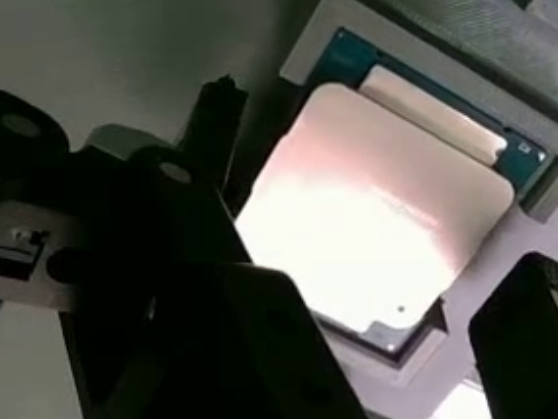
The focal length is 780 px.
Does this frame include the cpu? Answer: yes
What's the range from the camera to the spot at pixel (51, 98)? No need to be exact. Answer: It's about 15 centimetres away.
